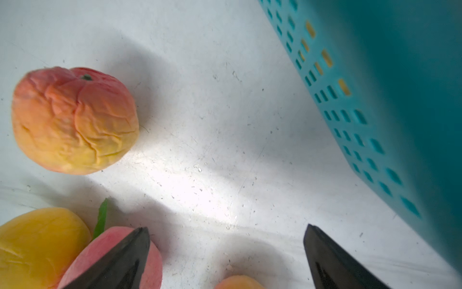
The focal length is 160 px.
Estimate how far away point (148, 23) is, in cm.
13.4
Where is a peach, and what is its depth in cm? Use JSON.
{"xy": [74, 118], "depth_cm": 9.2}
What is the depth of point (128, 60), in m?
0.14
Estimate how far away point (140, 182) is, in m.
0.16
